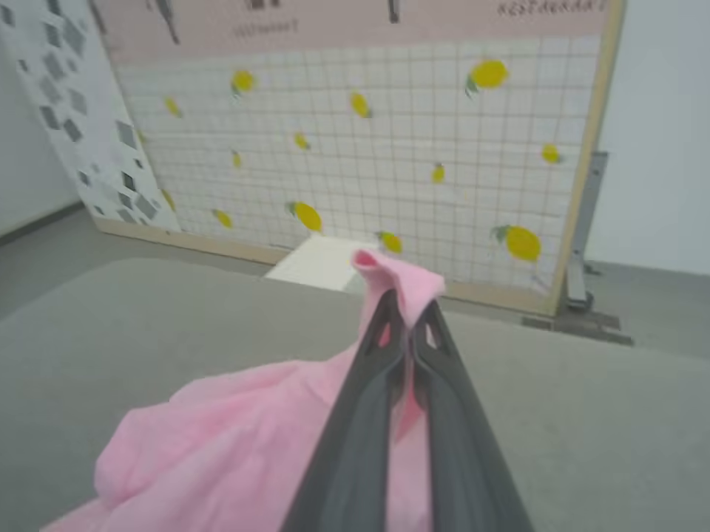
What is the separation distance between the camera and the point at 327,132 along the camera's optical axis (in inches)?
34.97

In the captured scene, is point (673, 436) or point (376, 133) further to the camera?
point (376, 133)

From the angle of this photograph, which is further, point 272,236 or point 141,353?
point 272,236

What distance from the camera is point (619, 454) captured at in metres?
0.249

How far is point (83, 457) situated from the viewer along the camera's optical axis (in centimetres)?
31.9

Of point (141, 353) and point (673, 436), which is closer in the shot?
point (673, 436)

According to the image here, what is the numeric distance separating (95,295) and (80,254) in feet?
3.998

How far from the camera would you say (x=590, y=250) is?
34.48 inches

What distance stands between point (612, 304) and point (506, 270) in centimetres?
29.6

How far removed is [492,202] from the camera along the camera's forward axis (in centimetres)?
78.3

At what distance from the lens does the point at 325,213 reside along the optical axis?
40.42 inches

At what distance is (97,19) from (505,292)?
1308 millimetres

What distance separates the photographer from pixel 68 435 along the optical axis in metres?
0.341

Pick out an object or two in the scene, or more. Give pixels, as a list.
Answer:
- pink cloth (231, 451)

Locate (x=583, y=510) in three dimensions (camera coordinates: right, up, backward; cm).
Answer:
(15.0, -16.2, -22.3)

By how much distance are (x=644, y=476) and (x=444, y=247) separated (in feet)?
2.292

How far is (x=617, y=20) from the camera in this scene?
20.96 inches

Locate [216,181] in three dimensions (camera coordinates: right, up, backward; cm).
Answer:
(-41.3, 25.7, -115.8)
